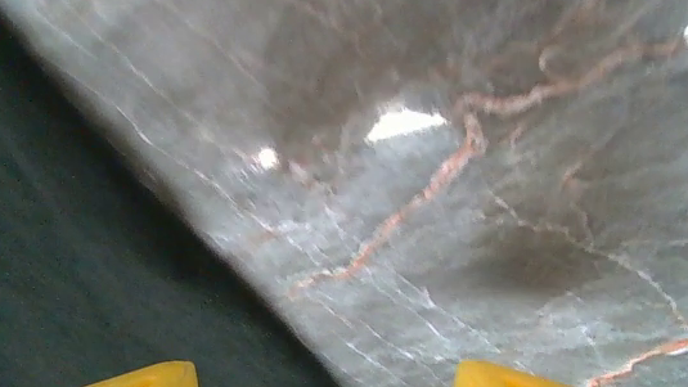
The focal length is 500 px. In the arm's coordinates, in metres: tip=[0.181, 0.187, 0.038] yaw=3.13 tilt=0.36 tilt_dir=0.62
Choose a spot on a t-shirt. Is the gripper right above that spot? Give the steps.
T-shirt: pixel (22, 277)
Going straight down, the gripper lands at: (358, 284)
Gap right in the picture ~ -0.094 m
Gap up in the picture ~ -0.020 m
Picture right, in the arm's axes = (cos(yaw), sin(yaw)) = (cos(3.13), sin(3.13)) = (-1.000, 0.012)
Picture up, in the arm's axes = (-sin(yaw), cos(yaw)) = (-0.012, -1.000)
Move = gap right * picture right + gap up * picture up = -0.094 * (-1.000, 0.012) + (-0.020) * (-0.012, -1.000) = (0.094, 0.019) m
Target = tip + move = (0.181, 0.187) + (0.094, 0.019) = (0.275, 0.206) m
Distance to move = sqrt(0.094**2 + 0.019**2) = 0.096 m
Lined up (within 0.02 m)? 0.096 >= 0.02, so no
